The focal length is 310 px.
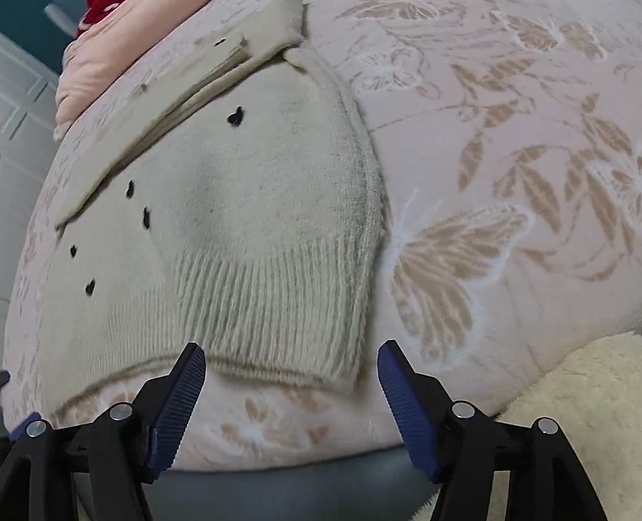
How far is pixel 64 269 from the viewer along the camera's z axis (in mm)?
347

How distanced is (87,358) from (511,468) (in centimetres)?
36.0

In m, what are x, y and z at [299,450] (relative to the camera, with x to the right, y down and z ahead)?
(-0.011, 0.115, 0.165)

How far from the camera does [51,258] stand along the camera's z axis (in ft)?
1.364

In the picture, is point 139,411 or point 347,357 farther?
point 347,357

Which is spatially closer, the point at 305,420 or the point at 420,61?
the point at 305,420

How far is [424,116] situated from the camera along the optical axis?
19.2cm

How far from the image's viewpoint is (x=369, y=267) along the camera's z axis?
168 mm

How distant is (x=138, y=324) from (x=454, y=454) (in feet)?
0.825

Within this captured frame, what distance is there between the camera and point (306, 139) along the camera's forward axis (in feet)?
0.694

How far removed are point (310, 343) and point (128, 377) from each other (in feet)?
0.579

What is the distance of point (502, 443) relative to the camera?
0.211 feet

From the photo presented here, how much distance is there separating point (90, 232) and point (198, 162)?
8.36 inches

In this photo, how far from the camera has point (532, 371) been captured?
0.399ft

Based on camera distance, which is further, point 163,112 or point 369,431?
point 163,112

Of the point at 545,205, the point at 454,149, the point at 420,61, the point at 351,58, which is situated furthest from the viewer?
the point at 351,58

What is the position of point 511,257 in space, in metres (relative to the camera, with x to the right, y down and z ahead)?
(0.097, -0.002, 0.140)

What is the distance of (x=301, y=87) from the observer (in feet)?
0.781

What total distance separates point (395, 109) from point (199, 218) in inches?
6.57

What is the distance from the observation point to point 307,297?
17.1 cm

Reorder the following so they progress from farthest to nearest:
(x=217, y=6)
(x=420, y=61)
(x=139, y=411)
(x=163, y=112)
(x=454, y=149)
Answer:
1. (x=217, y=6)
2. (x=163, y=112)
3. (x=420, y=61)
4. (x=454, y=149)
5. (x=139, y=411)

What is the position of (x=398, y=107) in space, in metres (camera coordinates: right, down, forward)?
(0.057, -0.110, 0.205)

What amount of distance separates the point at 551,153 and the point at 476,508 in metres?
0.185
